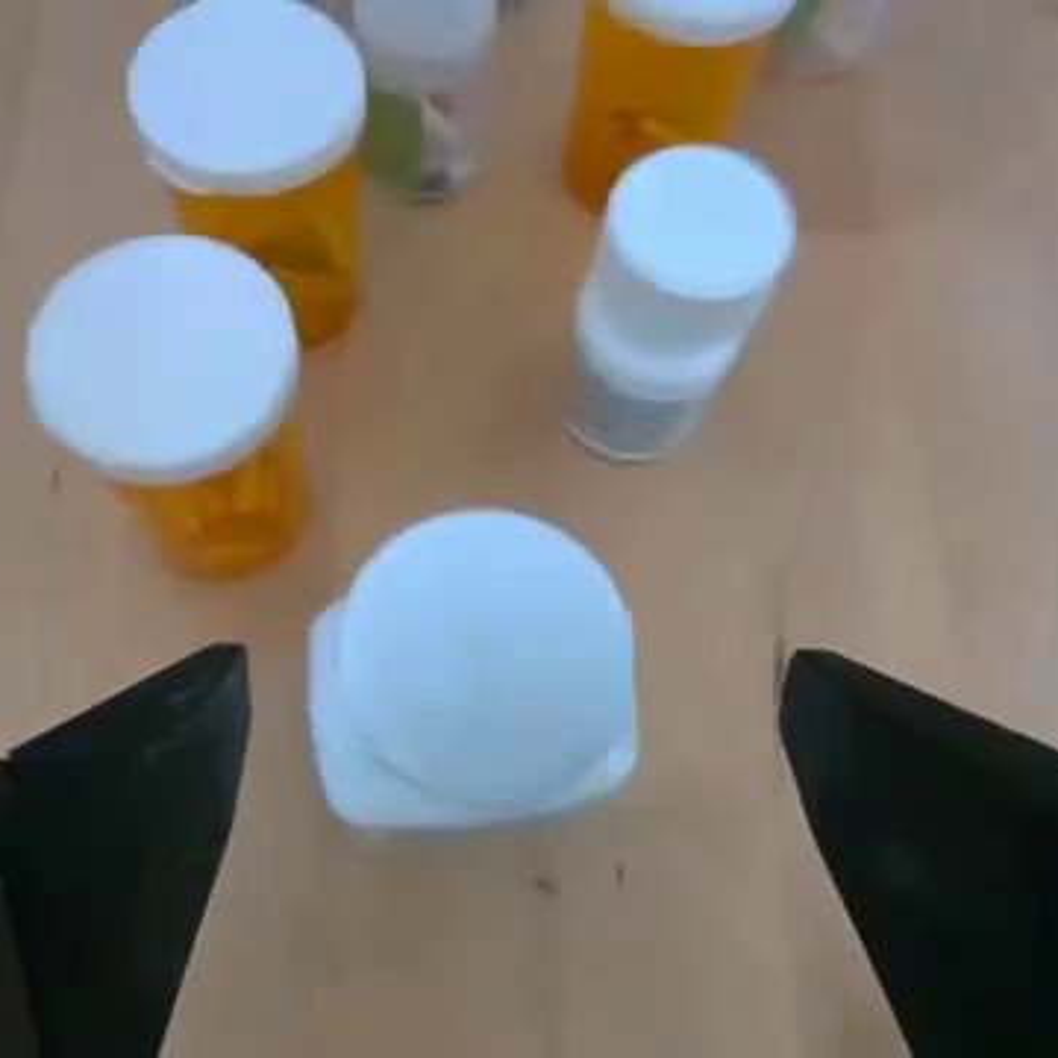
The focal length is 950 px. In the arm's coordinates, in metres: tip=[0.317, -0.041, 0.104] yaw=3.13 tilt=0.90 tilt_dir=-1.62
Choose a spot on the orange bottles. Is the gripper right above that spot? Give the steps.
Orange bottles: pixel (171, 398)
Spot straight below the gripper: (496, 768)
Error right in the image ≈ -0.054 m
Error up in the image ≈ 0.067 m
Image right, in the arm's axes = (cos(yaw), sin(yaw)) = (cos(3.13), sin(3.13)) = (-1.000, 0.012)
Image up, in the arm's axes = (-sin(yaw), cos(yaw)) = (-0.012, -1.000)
Move = error right × image right + error up × image up = -0.054 × (-1.000, 0.012) + 0.067 × (-0.012, -1.000) = (0.053, -0.068) m
New position = tip + move = (0.317, -0.041) + (0.053, -0.068) = (0.370, -0.109) m
Distance to move = √(0.053² + (-0.068)²) = 0.086 m
Lined up (within 0.02 m)? 0.086 ≥ 0.02, so no
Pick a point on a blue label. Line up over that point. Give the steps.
Blue label: pixel (474, 668)
Spot straight below the gripper: (496, 768)
Error right in the image ≈ -0.003 m
Error up in the image ≈ 0.014 m
Image right, in the arm's axes = (cos(yaw), sin(yaw)) = (cos(3.13), sin(3.13)) = (-1.000, 0.012)
Image up, in the arm's axes = (-sin(yaw), cos(yaw)) = (-0.012, -1.000)
Move = error right × image right + error up × image up = -0.003 × (-1.000, 0.012) + 0.014 × (-0.012, -1.000) = (0.003, -0.014) m
New position = tip + move = (0.317, -0.041) + (0.003, -0.014) = (0.320, -0.055) m
Distance to move = √(0.003² + (-0.014)²) = 0.014 m
Lined up already (within 0.02 m)? 0.014 < 0.02, so yes
